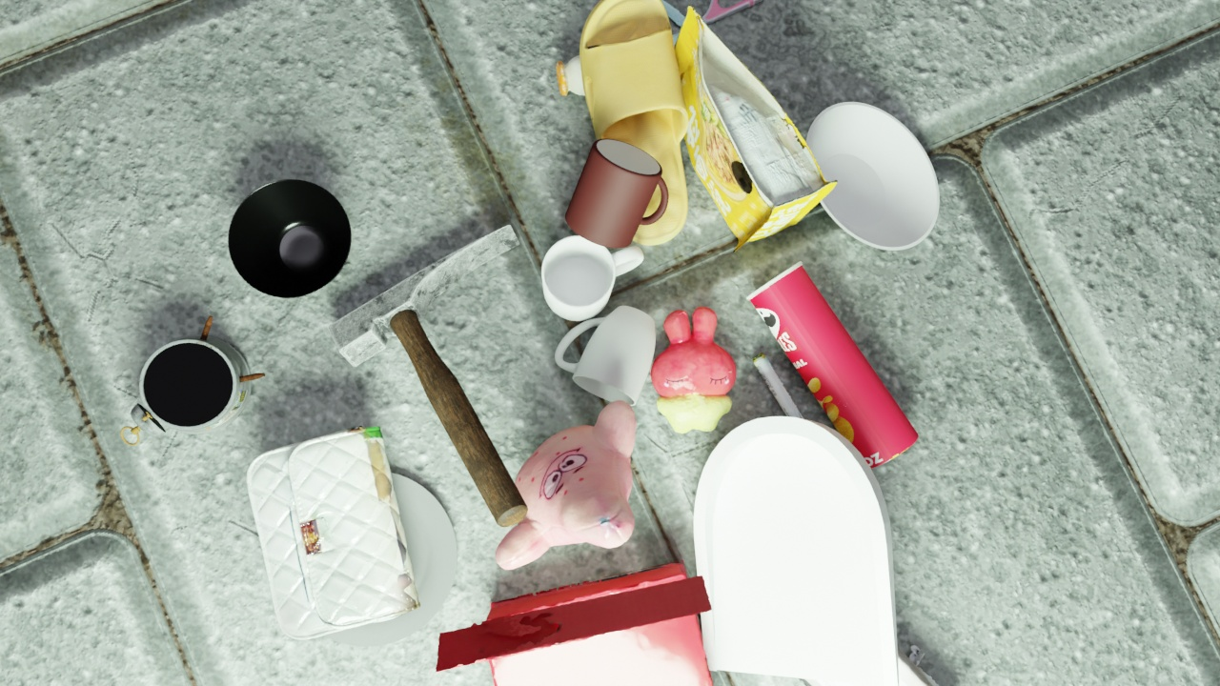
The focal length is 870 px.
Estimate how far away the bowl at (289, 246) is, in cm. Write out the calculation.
Edges: (227, 240), (351, 240)
True size parallel to the image plane ~ 13.0 cm
Size in pixels = 351 - 227 = 124 px
Depth = focal length * true size / size in pixels = 870 * 13.0 / 124 = 91.2 cm
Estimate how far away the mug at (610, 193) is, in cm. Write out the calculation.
Edges: (639, 148), (601, 246)
True size parallel to the image plane ~ 10.5 cm
Size in pixels = sqrt((639 - 601)**2 + (246 - 148)**2) = 105 px
Depth = focal length * true size / size in pixels = 870 * 10.5 / 105 = 87.0 cm
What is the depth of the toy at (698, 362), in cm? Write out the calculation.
Edges: (700, 306), (700, 431)
True size parallel to the image plane ~ 13.3 cm
Size in pixels = 431 - 306 = 125 px
Depth = focal length * true size / size in pixels = 870 * 13.3 / 125 = 92.6 cm
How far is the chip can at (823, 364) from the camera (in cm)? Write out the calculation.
Edges: (771, 278), (893, 458)
True size parallel to the image plane ~ 23.0 cm
Size in pixels = sqrt((893 - 771)**2 + (458 - 278)**2) = 217 px
Depth = focal length * true size / size in pixels = 870 * 23.0 / 217 = 92.2 cm
